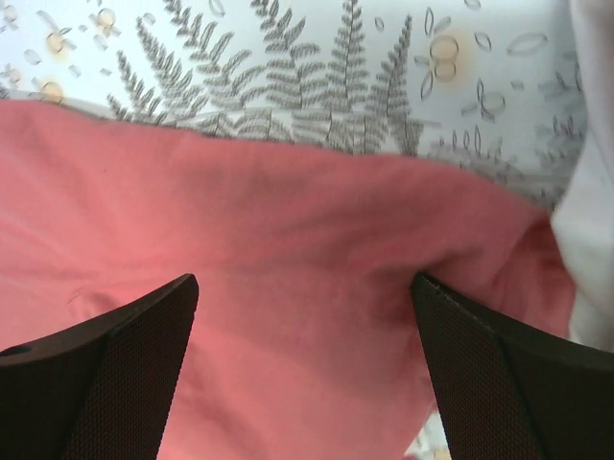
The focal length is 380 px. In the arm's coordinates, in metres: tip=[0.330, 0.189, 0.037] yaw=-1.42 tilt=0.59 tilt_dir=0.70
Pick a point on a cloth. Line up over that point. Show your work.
Cloth: at (303, 241)
Going straight down, the gripper lands at: (316, 265)
Error right in the image ≈ -0.006 m
Error up in the image ≈ 0.011 m
Image right, in the arm's axes = (cos(yaw), sin(yaw)) = (cos(-1.42), sin(-1.42)) = (0.150, -0.989)
Image up, in the arm's axes = (-sin(yaw), cos(yaw)) = (0.989, 0.150)
Move = error right × image right + error up × image up = -0.006 × (0.150, -0.989) + 0.011 × (0.989, 0.150) = (0.010, 0.008) m
New position = tip + move = (0.330, 0.189) + (0.010, 0.008) = (0.340, 0.197) m
Distance to move = √(0.010² + 0.008²) = 0.013 m
Lined up before the move (within 0.02 m)? 0.013 < 0.02, so yes
